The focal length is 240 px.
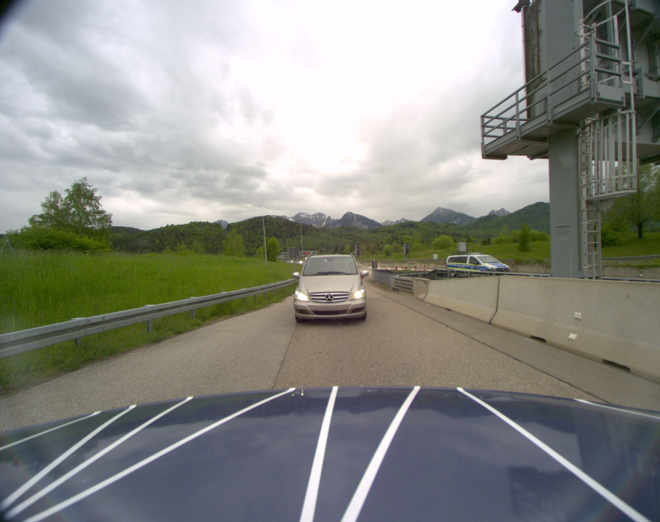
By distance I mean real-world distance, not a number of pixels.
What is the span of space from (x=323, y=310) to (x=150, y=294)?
22.8ft

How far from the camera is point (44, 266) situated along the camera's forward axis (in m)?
9.29

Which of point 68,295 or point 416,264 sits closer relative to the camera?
point 68,295

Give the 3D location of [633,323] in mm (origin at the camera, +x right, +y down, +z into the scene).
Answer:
(3982, 815, 3052)

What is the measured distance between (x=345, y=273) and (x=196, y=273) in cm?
939

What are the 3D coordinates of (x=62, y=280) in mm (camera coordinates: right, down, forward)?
(-8012, 609, 7487)

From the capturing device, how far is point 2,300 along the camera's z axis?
18.6 ft

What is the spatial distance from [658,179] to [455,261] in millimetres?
34465

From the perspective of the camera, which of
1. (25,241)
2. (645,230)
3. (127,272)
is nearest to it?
(127,272)

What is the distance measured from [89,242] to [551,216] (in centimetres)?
2678

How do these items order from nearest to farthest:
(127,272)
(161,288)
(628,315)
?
(628,315)
(161,288)
(127,272)

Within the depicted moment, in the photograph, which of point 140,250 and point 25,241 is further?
point 140,250

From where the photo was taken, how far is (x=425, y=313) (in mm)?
7575

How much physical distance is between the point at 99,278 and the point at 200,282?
3.87 m

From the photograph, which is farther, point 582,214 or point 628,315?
point 582,214

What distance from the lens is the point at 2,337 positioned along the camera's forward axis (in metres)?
4.91

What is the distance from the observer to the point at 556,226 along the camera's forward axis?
6.51 meters

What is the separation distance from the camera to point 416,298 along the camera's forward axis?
10.1 metres

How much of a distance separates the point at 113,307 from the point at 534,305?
10443 millimetres

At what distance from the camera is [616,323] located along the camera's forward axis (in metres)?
3.23

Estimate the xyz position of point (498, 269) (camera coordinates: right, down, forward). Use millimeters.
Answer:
(11793, 612, 16590)

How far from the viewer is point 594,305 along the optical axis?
11.6 ft

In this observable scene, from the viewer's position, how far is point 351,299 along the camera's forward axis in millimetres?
5735
